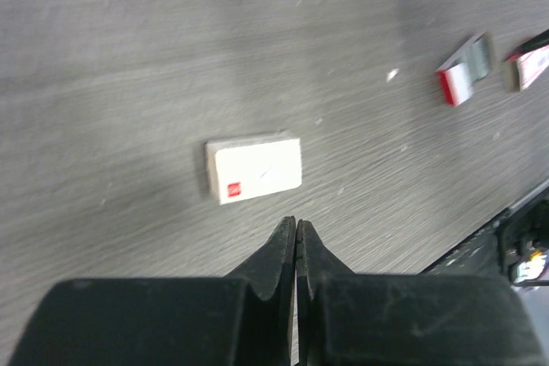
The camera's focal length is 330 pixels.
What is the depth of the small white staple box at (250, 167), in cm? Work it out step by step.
Actual size ≈ 5.7 cm
Opposite edges: (208, 173), (301, 161)
Apparent size = √((301 − 208)² + (173 − 161)²) = 94 px
Distance from the camera = focal length × actual size / apparent size = 330 × 5.7 / 94 = 20.0 cm
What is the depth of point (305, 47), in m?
0.22
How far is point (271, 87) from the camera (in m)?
0.21
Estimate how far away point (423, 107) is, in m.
0.29
